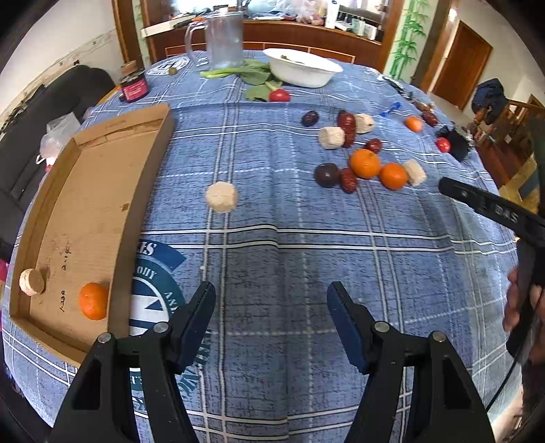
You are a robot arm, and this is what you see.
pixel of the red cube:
not found
spatial distance the box seen at [143, 177] to the surface at [396, 69]:
1210 millimetres
